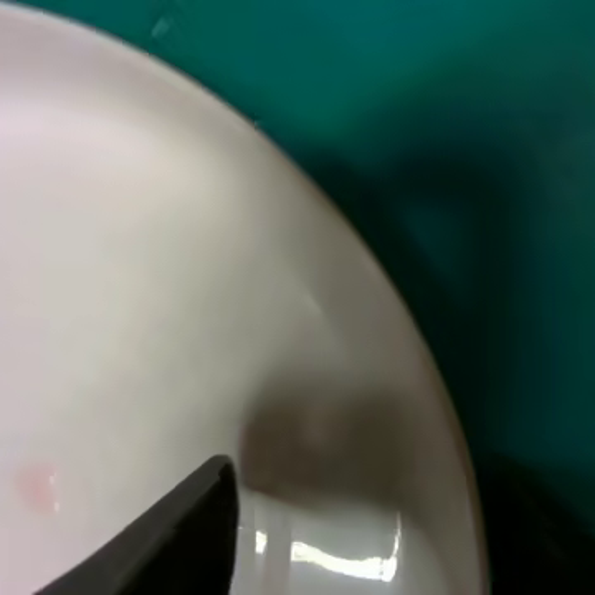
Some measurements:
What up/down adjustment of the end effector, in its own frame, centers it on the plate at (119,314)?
2.2 cm up
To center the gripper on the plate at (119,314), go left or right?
Left
